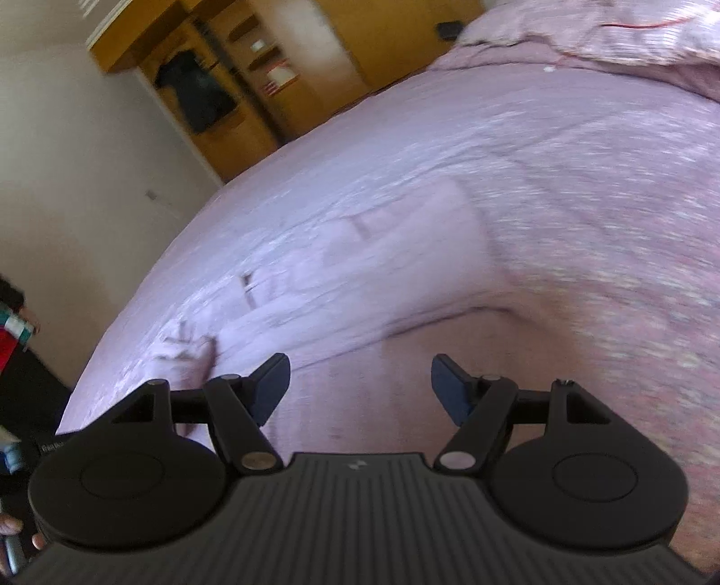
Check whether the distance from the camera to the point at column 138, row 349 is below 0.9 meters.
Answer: Yes.
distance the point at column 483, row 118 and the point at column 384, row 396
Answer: 0.484 meters.
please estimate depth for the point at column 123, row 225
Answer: 1.998 meters.
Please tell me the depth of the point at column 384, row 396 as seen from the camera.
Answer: 0.209 meters.
